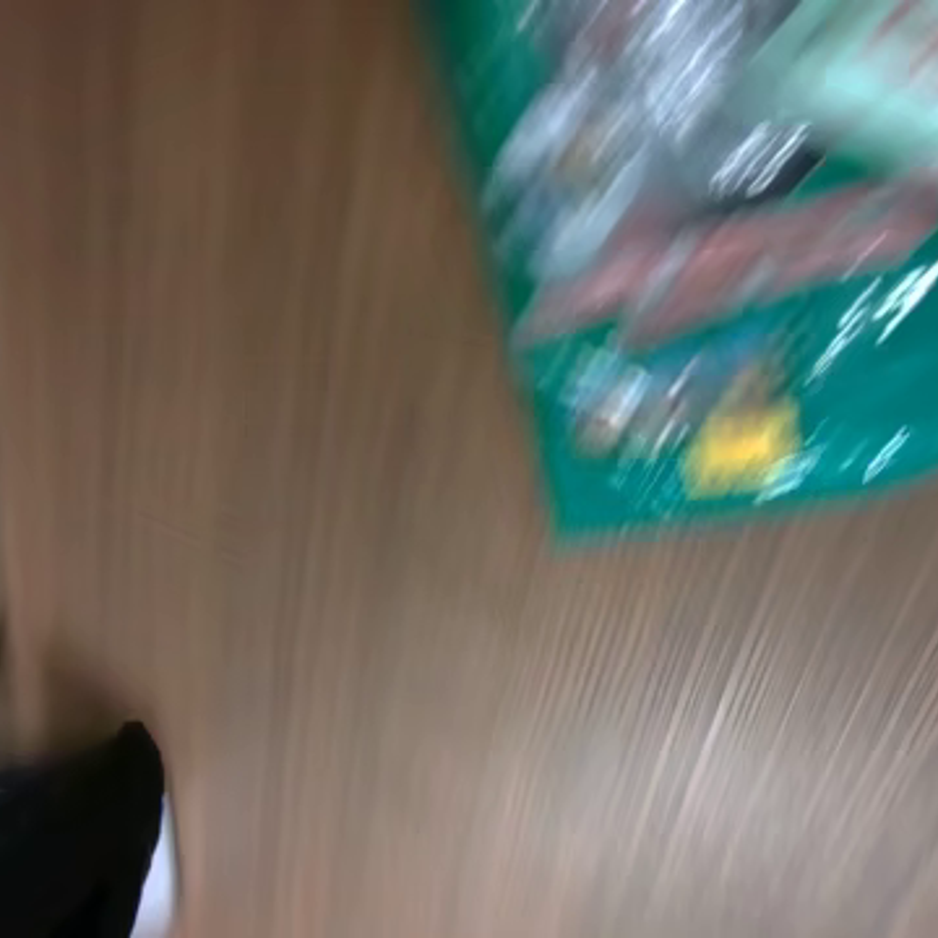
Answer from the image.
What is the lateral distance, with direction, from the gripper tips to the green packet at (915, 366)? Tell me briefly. Approximately 7.5 cm right.
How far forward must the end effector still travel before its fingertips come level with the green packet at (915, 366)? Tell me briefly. That'd be 10.5 cm.
